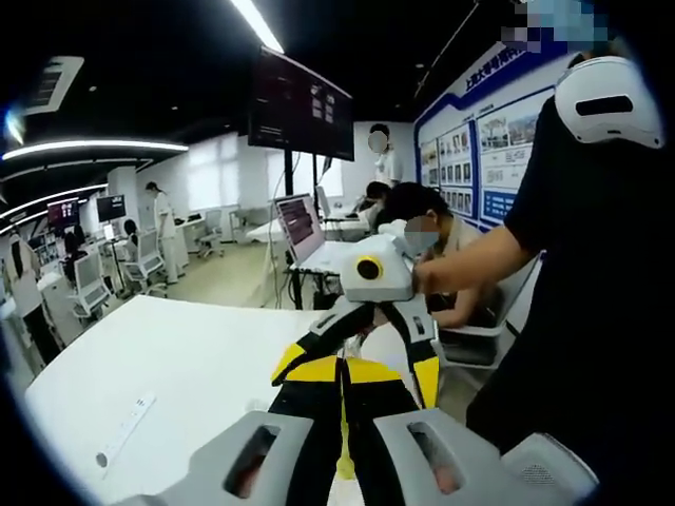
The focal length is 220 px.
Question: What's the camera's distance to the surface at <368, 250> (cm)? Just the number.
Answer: 21

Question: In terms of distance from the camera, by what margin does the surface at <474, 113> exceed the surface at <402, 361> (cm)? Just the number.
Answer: 124

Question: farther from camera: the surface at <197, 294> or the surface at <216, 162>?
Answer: surface at <216, 162>

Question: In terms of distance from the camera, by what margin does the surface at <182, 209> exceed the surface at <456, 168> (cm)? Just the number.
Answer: 196

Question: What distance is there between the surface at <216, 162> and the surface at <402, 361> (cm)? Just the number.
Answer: 526

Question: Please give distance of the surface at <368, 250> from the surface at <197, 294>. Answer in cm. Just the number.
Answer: 290

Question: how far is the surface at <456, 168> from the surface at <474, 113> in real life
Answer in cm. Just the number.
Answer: 81

